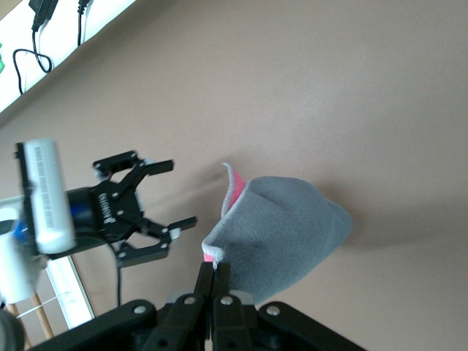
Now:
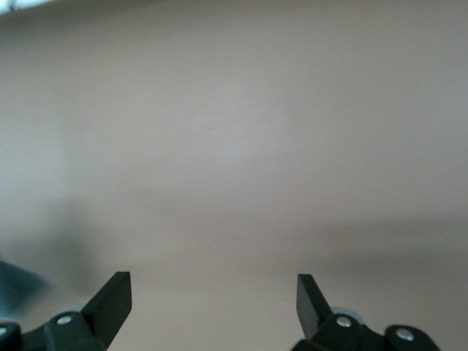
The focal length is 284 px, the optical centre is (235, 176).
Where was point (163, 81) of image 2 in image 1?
[227, 52]
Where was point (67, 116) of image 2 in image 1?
[149, 119]
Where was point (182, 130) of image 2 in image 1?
[259, 92]
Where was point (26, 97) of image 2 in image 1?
[112, 115]
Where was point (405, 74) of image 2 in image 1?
out of view
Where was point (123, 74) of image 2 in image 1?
[188, 60]
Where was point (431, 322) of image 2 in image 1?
out of view
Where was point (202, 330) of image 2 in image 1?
[335, 292]
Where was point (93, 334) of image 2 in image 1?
on the gripper
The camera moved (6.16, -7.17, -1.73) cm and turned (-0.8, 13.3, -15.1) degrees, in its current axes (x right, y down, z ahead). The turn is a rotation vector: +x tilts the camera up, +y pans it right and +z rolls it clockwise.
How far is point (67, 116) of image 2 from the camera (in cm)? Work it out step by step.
Match in image 1: (149, 119)
Lens distortion: small
With the camera's turn undone = (149, 119) rotated by (0.8, -13.3, 15.1) degrees = (92, 77)
Shift in y = 77 − 116 = -39 px
Pixels from centre = 77 − 176 = -99 px
Depth = (focal length × move down − pixels from centre × move ahead) ÷ shift = (284 × (-7.17) − (-99) × (-1.73)) ÷ (-39) = (-2036.28 − 171.27) ÷ (-39) = -2207.55 ÷ (-39) = 56.6 cm
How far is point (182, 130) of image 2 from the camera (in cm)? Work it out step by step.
Match in image 1: (259, 92)
Lens distortion: small
With the camera's turn undone = (259, 92) rotated by (0.8, -13.3, 15.1) degrees = (215, 88)
Shift in y = 88 − 130 = -42 px
Pixels from centre = 88 − 176 = -88 px
Depth = (focal length × move down − pixels from centre × move ahead) ÷ shift = (284 × (-7.17) − (-88) × (-1.73)) ÷ (-42) = (-2036.28 − 152.24) ÷ (-42) = -2188.52 ÷ (-42) = 52.1 cm
